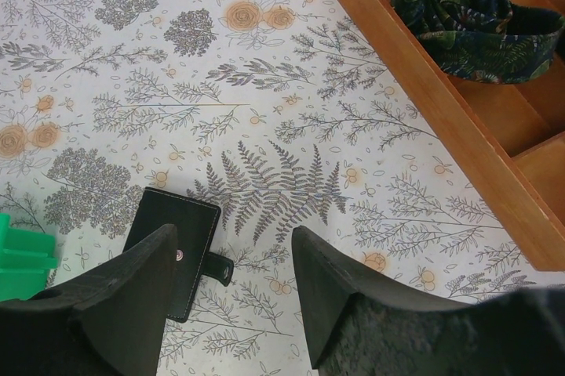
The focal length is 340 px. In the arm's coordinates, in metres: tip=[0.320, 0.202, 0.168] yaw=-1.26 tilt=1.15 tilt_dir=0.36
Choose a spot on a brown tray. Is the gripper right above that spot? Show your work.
Brown tray: at (497, 123)
Where the gripper would land: (258, 260)
Error right in the image ~ 0.223 m
Error up in the image ~ 0.121 m
Image right, in the arm's axes = (cos(yaw), sin(yaw)) = (cos(-1.26), sin(-1.26)) = (0.306, -0.952)
Image up, in the arm's axes = (-sin(yaw), cos(yaw)) = (0.952, 0.306)
Move = error right * image right + error up * image up = 0.223 * (0.306, -0.952) + 0.121 * (0.952, 0.306) = (0.183, -0.175) m
New position = tip + move = (0.320, 0.202) + (0.183, -0.175) = (0.503, 0.027) m
Distance to move = sqrt(0.183**2 + (-0.175)**2) = 0.253 m
Lined up (within 0.02 m)? 0.253 >= 0.02, so no
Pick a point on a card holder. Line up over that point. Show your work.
Card holder: at (166, 207)
Where the gripper would land: (258, 260)
Error right in the image ~ -0.081 m
Error up in the image ~ 0.047 m
Image right, in the arm's axes = (cos(yaw), sin(yaw)) = (cos(-1.26), sin(-1.26)) = (0.306, -0.952)
Image up, in the arm's axes = (-sin(yaw), cos(yaw)) = (0.952, 0.306)
Move = error right * image right + error up * image up = -0.081 * (0.306, -0.952) + 0.047 * (0.952, 0.306) = (0.020, 0.091) m
New position = tip + move = (0.320, 0.202) + (0.020, 0.091) = (0.340, 0.293) m
Distance to move = sqrt(0.020**2 + 0.091**2) = 0.093 m
Lined up already (within 0.02 m)? 0.093 >= 0.02, so no
